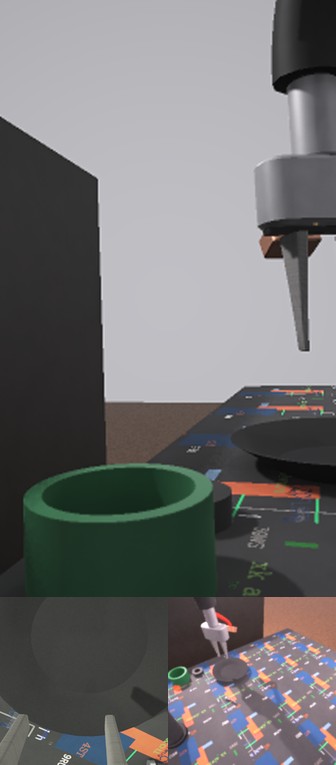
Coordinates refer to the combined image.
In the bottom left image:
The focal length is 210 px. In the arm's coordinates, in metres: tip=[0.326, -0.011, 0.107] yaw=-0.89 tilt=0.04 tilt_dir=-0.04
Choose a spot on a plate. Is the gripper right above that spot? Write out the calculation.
Plate: pixel (88, 656)
Where the gripper would land: (74, 657)
Error right in the picture ≈ 0.013 m
Error up in the picture ≈ 0.001 m
Picture right, in the arm's axes = (cos(yaw), sin(yaw)) = (cos(-0.89), sin(-0.89)) = (0.629, -0.777)
Picture up, in the arm's axes = (-sin(yaw), cos(yaw)) = (0.777, 0.629)
Move = error right × picture right + error up × picture up = 0.013 × (0.629, -0.777) + 0.001 × (0.777, 0.629) = (0.009, -0.009) m
New position = tip + move = (0.326, -0.011) + (0.009, -0.009) = (0.335, -0.020) m
Distance to move = √(0.009² + (-0.009)²) = 0.013 m
Lined up (within 0.02 m)? 0.013 < 0.02, so yes
